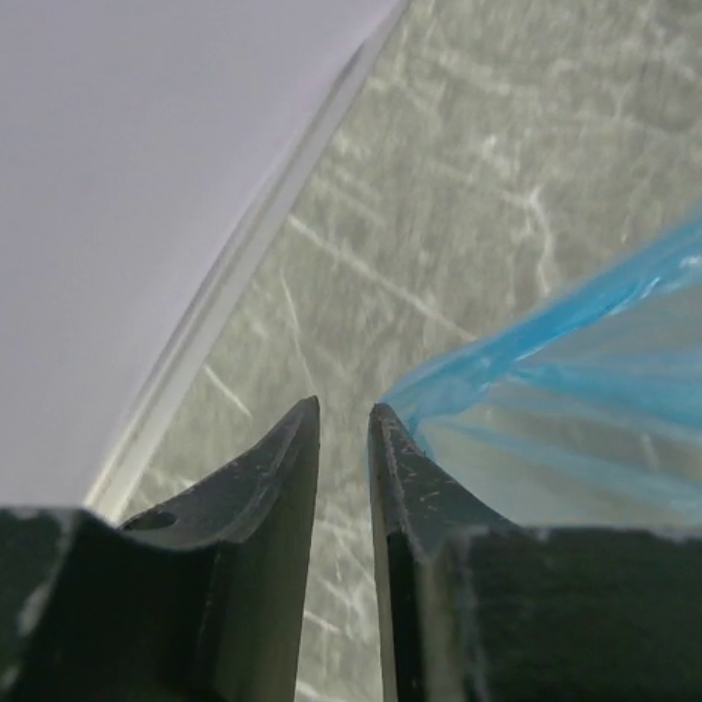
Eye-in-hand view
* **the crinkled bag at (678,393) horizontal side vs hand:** right
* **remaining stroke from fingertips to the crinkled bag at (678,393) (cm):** 14.7
